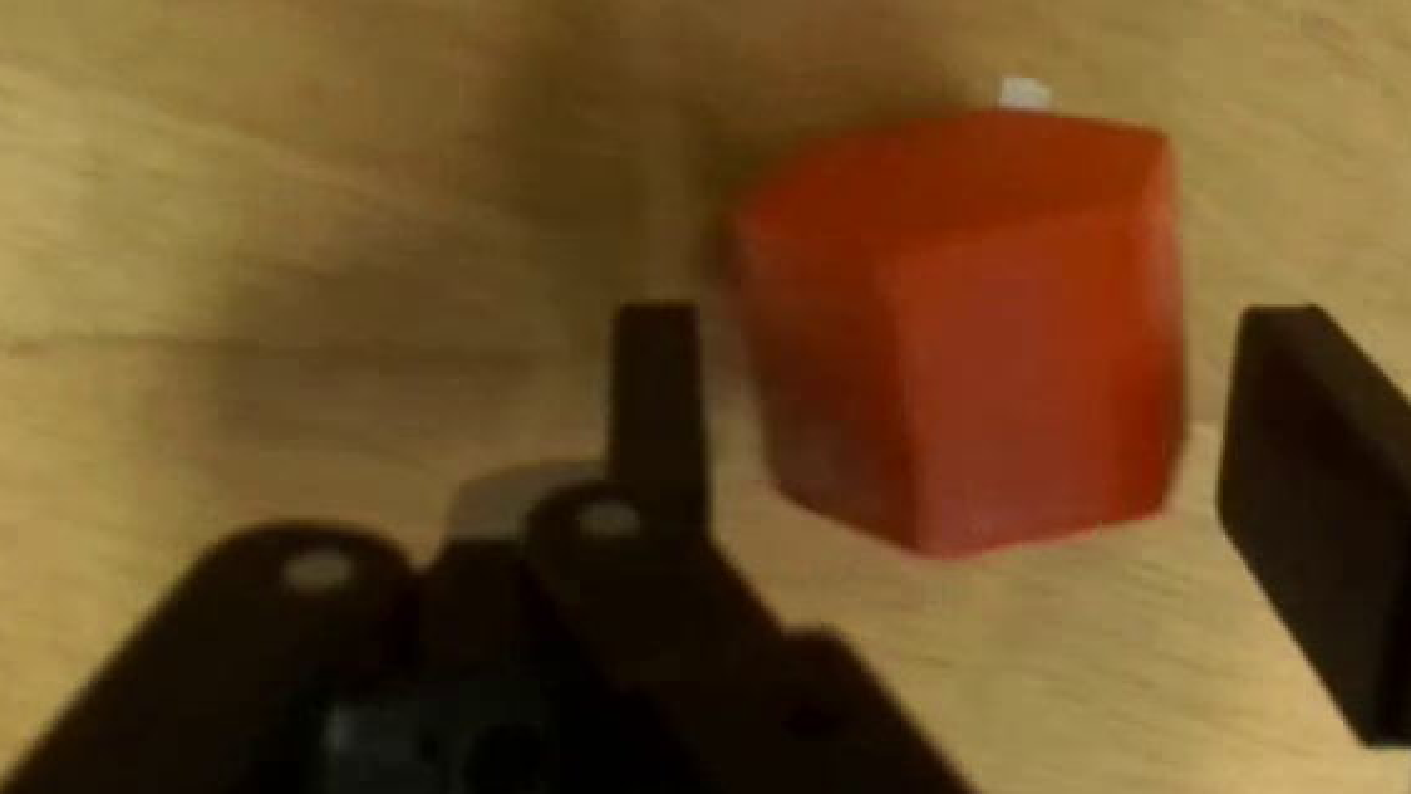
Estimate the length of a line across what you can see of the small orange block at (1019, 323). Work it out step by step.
Physical span ≈ 3.7 cm
Endpoints: (754, 373), (1179, 293)
Span in pixels = sqrt((1179 - 754)^2 + (373 - 293)^2) = 432 px
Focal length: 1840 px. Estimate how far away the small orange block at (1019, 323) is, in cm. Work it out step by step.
Depth = focal length * physical span / span in pixels = 1840 * 3.7 / 432 = 15.8 cm
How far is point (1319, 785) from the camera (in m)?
0.214
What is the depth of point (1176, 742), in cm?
20.8
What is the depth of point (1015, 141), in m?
0.166
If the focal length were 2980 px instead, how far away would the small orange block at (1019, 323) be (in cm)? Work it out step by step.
Depth = focal length * physical span / span in pixels = 2980 * 3.7 / 432 = 25.5 cm
